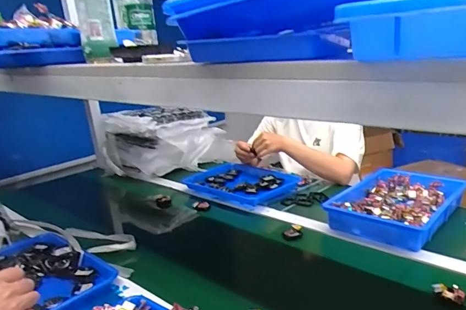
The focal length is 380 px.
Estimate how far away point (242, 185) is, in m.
1.228
